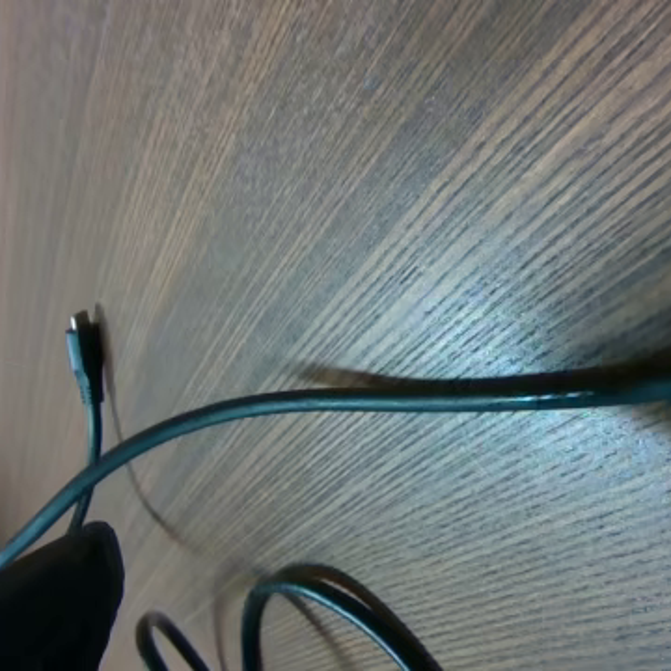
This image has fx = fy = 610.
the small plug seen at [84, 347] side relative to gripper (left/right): left
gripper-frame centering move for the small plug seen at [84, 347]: left by 157 millimeters, down by 51 millimeters
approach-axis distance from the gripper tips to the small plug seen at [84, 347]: 180 millimeters
